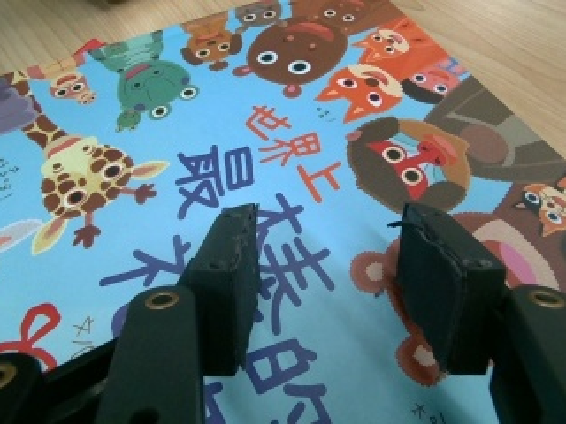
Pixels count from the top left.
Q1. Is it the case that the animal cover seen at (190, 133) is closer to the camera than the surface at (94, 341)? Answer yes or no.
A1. no

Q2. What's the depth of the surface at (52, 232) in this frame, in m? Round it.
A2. 0.13 m

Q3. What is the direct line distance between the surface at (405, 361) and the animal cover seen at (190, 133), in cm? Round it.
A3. 11 cm

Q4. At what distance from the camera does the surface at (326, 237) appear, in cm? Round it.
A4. 12 cm

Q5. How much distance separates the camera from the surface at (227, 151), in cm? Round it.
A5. 14 cm

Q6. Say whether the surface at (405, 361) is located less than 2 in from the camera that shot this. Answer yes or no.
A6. no

